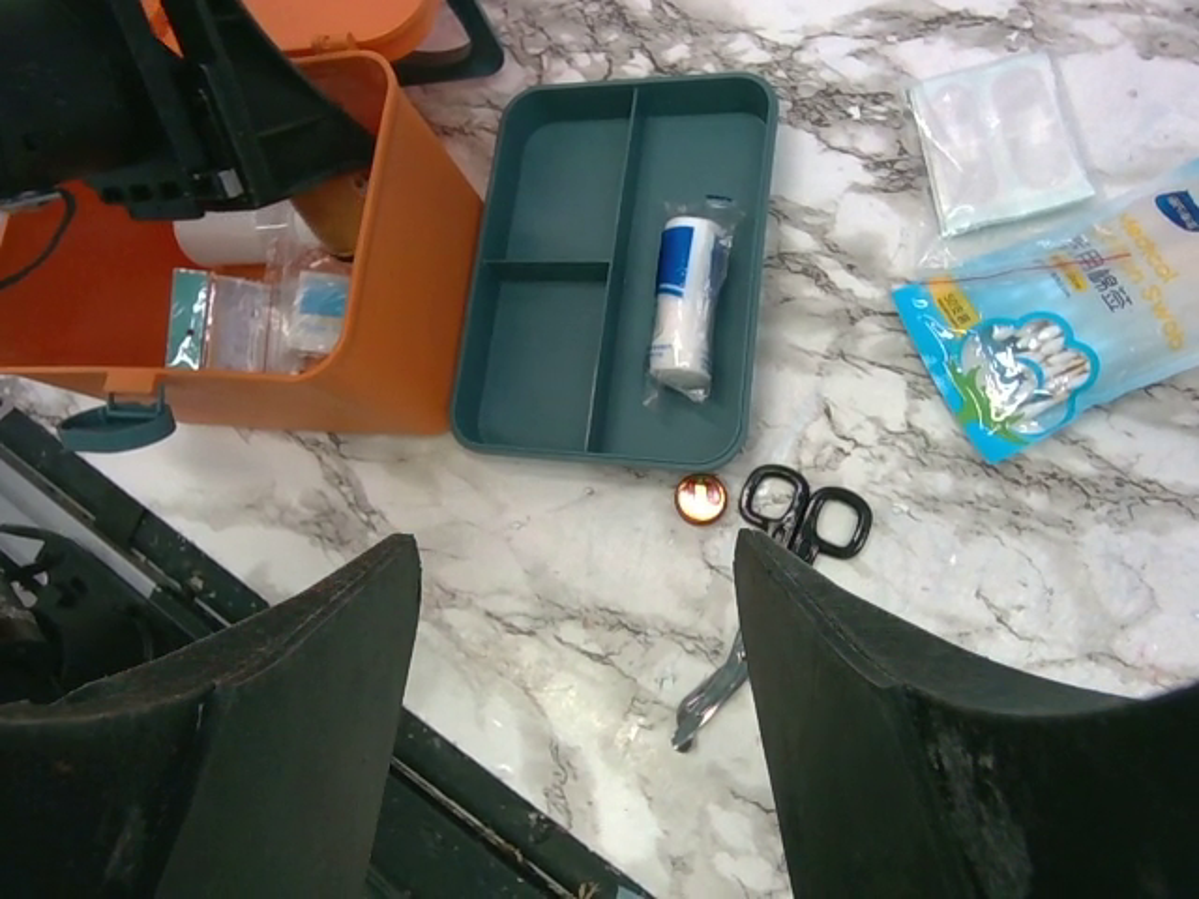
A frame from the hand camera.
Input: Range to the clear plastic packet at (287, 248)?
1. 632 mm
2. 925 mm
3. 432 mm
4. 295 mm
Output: 3
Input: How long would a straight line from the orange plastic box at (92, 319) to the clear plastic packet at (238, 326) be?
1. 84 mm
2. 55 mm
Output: 1
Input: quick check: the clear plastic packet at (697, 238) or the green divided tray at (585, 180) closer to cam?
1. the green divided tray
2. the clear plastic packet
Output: 2
